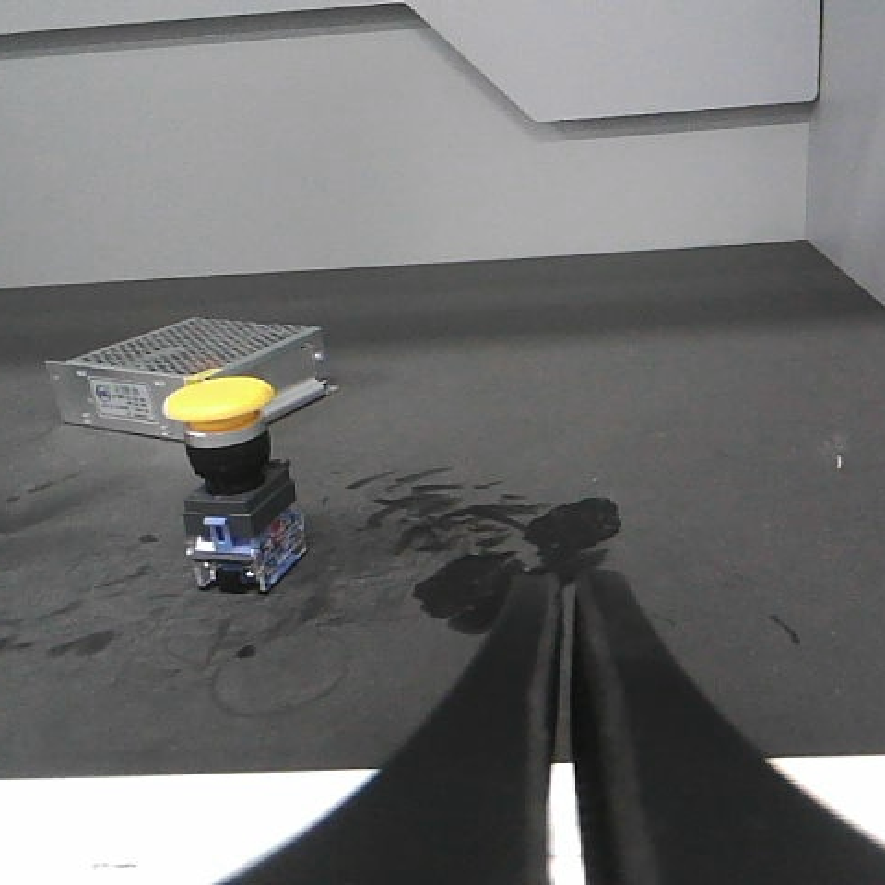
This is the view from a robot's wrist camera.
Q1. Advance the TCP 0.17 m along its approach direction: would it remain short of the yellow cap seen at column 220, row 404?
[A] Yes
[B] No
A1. [A]

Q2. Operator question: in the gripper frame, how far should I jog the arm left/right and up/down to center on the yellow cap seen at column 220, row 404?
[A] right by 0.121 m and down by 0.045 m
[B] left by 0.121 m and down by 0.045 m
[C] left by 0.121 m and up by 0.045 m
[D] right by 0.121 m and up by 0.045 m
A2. [B]

